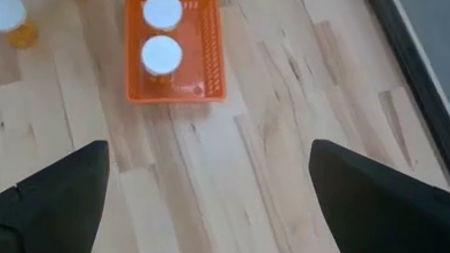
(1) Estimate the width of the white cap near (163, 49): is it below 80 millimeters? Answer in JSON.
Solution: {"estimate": true}
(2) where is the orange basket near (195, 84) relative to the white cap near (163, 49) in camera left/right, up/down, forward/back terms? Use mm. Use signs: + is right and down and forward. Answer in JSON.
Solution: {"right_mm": 39, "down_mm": 37, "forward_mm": 61}
